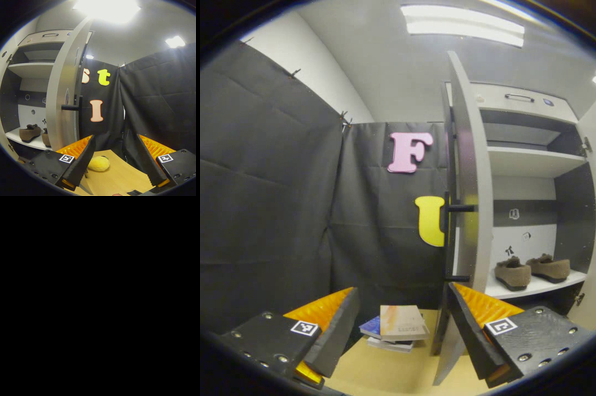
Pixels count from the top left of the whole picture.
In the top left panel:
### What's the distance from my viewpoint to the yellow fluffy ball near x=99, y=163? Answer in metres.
0.446

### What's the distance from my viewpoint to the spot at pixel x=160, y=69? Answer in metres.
0.710

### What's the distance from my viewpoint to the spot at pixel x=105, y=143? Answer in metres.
1.102

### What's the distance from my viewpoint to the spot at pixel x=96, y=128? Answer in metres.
1.106

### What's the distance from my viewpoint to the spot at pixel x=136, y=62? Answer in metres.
1.054

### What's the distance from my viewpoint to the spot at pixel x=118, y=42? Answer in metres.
1.190

